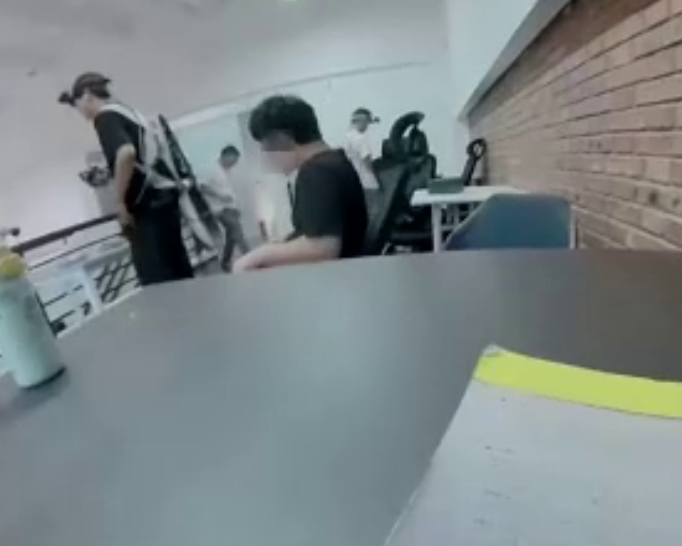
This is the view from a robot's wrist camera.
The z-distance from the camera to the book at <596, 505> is 14.8 centimeters.
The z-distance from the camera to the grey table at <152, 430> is 27.8 centimeters.
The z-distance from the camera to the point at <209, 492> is 20.1 centimeters.
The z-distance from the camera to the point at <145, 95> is 505.8 centimeters.
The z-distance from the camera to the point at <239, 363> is 37.9 centimeters.
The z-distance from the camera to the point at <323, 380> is 31.9 centimeters.
